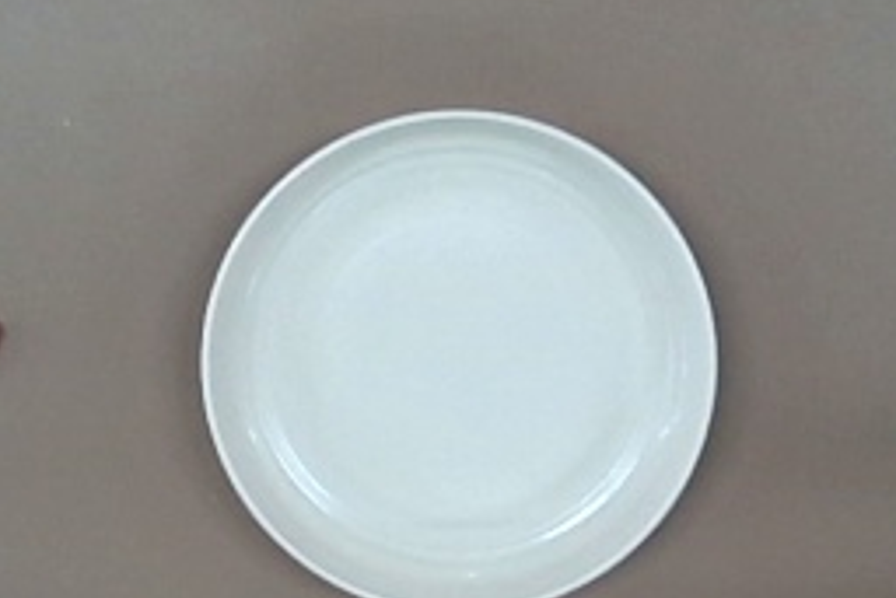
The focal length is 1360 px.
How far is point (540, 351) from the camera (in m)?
0.542
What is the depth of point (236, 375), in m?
0.533
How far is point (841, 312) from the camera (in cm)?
54.0
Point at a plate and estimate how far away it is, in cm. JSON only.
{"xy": [460, 319], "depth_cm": 53.9}
